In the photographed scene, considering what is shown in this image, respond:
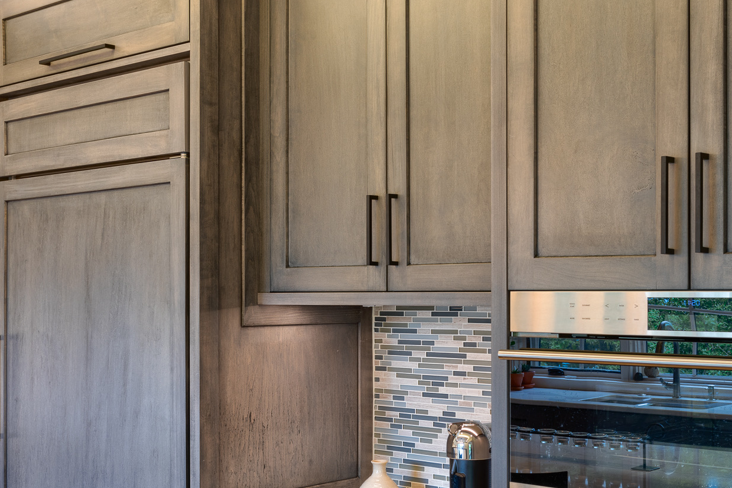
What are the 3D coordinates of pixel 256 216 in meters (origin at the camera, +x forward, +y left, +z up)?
(2.34, 0.28, 0.07)

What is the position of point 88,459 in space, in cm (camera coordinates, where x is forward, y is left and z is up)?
(249, 75, -59)

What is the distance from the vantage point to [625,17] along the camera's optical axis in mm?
1566

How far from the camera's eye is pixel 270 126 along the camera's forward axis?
234cm

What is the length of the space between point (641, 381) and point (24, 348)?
6.23ft

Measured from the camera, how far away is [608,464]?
154 cm

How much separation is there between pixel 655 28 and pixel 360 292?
3.04 ft

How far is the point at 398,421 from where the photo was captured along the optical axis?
2575mm

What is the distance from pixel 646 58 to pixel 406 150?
67 cm

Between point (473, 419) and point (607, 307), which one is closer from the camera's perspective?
point (607, 307)

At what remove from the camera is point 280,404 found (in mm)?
2392

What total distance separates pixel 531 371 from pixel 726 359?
0.37 m

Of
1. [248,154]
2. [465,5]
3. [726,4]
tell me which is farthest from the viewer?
[248,154]

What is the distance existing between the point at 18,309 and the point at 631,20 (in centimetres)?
198

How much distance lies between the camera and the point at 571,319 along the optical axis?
1586 millimetres

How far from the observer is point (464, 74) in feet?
6.49

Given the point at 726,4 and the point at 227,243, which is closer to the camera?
the point at 726,4

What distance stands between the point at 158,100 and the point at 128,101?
12 centimetres

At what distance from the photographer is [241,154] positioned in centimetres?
234

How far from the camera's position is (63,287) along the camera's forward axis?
2.57 m

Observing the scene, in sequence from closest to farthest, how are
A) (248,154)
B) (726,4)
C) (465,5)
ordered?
(726,4)
(465,5)
(248,154)

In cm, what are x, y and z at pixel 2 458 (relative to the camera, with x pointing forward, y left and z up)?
(277, 110, -65)

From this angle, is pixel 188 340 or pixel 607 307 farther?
pixel 188 340
